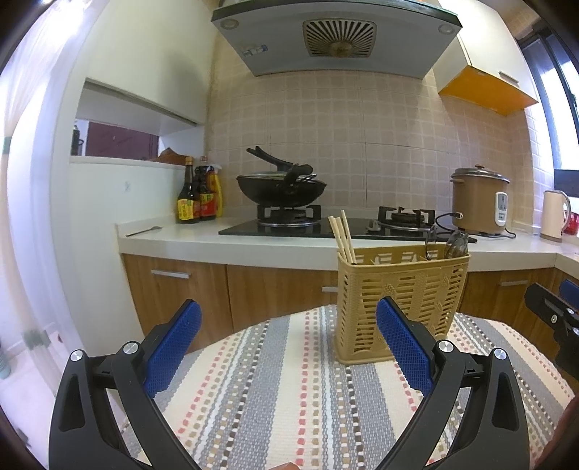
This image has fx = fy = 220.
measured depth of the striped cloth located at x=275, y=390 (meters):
0.226
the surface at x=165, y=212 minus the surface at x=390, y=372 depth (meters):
0.573
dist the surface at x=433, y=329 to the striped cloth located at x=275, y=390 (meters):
0.233
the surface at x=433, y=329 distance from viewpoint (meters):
0.253
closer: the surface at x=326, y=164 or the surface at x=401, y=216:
surface at x=401, y=216
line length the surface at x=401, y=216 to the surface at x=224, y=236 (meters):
0.563
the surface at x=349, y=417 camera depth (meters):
0.177
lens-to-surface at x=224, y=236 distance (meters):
0.565
